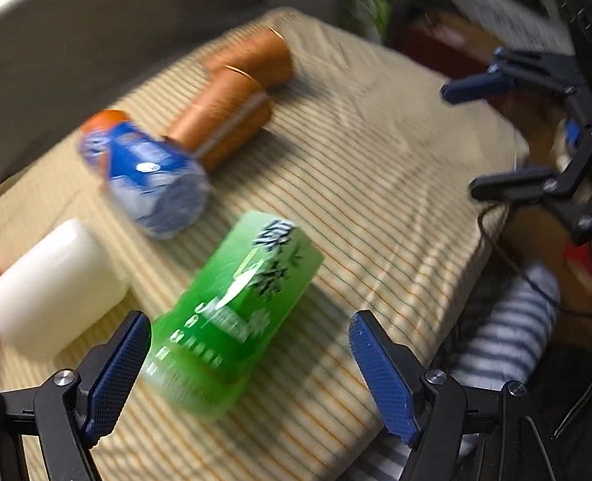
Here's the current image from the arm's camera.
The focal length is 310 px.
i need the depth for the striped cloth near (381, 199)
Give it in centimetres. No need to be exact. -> About 26 cm
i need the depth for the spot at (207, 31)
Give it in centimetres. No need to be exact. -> About 41 cm
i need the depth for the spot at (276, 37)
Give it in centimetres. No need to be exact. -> About 27 cm
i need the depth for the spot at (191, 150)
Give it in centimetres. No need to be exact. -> About 22 cm
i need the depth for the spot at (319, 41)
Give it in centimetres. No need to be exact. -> About 38 cm
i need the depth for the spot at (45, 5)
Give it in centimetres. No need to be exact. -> About 19 cm
